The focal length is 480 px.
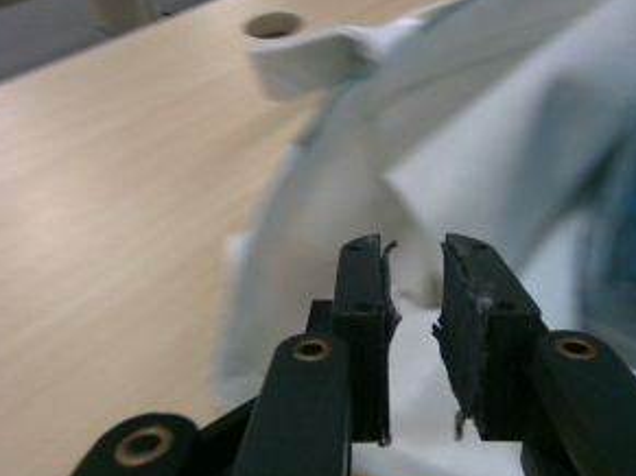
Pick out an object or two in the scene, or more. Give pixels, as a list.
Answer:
- white cloth (460, 143)

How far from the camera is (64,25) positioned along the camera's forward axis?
2192 mm

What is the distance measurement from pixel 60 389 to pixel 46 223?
106 millimetres

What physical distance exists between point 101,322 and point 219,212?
7.9 cm

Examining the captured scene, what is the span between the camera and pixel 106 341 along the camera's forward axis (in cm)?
21.8

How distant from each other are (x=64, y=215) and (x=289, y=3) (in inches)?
11.07

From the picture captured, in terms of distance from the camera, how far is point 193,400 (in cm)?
19.5

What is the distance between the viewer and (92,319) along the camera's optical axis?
0.743ft

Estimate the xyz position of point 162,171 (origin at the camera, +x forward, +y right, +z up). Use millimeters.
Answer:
(295, -91, 40)

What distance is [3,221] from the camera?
27.7 cm

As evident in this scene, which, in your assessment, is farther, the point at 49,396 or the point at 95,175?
the point at 95,175

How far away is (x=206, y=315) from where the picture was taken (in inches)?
8.72

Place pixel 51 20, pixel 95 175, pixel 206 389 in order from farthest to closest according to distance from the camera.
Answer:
pixel 51 20 → pixel 95 175 → pixel 206 389

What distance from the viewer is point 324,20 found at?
0.407 meters

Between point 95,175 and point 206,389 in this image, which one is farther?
point 95,175

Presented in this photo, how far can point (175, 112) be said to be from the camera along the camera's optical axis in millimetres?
337

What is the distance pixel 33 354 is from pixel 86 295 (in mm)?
32

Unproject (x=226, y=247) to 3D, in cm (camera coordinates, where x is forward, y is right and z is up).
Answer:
(24.8, -4.5, -0.5)
